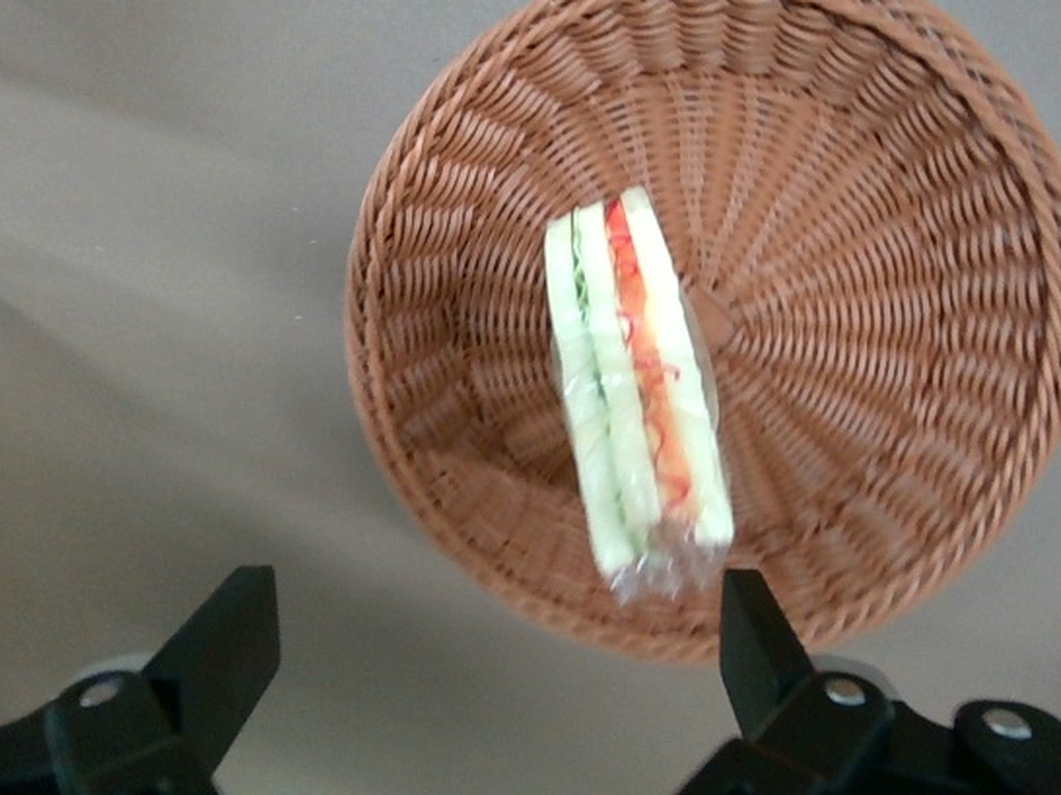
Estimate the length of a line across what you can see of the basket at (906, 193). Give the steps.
Physical size ≈ 28.4 cm
Edge pixels: (522, 11), (914, 600)
Size in pixels = √((914 - 522)² + (600 - 11)²) = 708 px
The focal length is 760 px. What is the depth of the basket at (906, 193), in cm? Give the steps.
Distance from the camera = focal length · physical size / size in pixels = 760 · 28.4 / 708 = 30.5 cm
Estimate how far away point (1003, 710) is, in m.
0.097
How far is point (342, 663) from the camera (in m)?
0.411
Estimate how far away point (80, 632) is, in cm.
41.9
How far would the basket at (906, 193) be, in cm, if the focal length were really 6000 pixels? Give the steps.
Distance from the camera = focal length · physical size / size in pixels = 6000 · 28.4 / 708 = 240.7 cm
